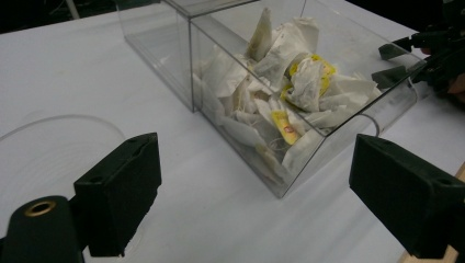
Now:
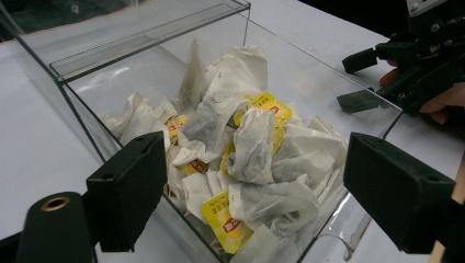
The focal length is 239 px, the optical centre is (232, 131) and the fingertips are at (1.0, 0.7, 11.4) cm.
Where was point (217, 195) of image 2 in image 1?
[279, 110]
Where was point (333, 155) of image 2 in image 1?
[368, 94]
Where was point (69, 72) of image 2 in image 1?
[194, 11]
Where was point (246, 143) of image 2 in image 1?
[302, 80]
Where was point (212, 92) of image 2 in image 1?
[277, 46]
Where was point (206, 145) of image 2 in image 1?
[270, 81]
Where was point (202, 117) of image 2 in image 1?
[269, 61]
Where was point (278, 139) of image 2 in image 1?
[324, 86]
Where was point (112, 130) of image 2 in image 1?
[198, 69]
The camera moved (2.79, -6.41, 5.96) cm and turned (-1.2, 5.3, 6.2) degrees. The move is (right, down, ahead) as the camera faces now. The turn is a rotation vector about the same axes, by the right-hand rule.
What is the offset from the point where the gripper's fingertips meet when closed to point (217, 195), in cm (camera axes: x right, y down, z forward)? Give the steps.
Same point in image 1: (279, 110)
Lens distortion: small
Corrected for the turn = (279, 110) rotated by (1.2, -5.3, -6.2) degrees = (254, 102)
Disparity in y = 102 - 195 = -93 px
Pixels from centre = 102 - 131 = -29 px
Depth = (focal length * move down - pixels from centre * move ahead) / disparity = (239 * (-6.41) - (-29) * 5.96) / (-93) = (-1531.99 - (-172.84)) / (-93) = -1359.15 / (-93) = 14.6 cm
Right of the camera = (x - centre x) * depth / focal length = (217 - 232) * 14.6 / 239 = -0.9 cm
Down from the camera = (y - centre y) * depth / focal length = (195 - 131) * 14.6 / 239 = 3.9 cm
Offset = (right, down, depth) - fingertips = (-0.9, 3.9, 14.6) - (1.0, 0.7, 11.4) = (-1.9, 3.2, 3.2) cm
Would closing now pinch that exact spot? no
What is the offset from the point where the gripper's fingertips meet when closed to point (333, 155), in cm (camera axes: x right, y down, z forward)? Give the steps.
Same point in image 1: (368, 94)
Lens distortion: small
Corrected for the turn = (368, 94) rotated by (1.2, -5.3, -6.2) degrees = (336, 78)
Disparity in y = 78 - 155 = -77 px
Pixels from centre = 78 - 131 = -53 px
Depth = (focal length * move down - pixels from centre * move ahead) / disparity = (239 * (-6.41) - (-53) * 5.96) / (-77) = (-1531.99 - (-315.88)) / (-77) = -1216.11 / (-77) = 15.8 cm
Right of the camera = (x - centre x) * depth / focal length = (333 - 232) * 15.8 / 239 = 6.7 cm
Down from the camera = (y - centre y) * depth / focal length = (155 - 131) * 15.8 / 239 = 1.6 cm
Offset = (right, down, depth) - fingertips = (6.7, 1.6, 15.8) - (1.0, 0.7, 11.4) = (5.7, 0.9, 4.4) cm
Would closing now pinch that exact spot? no
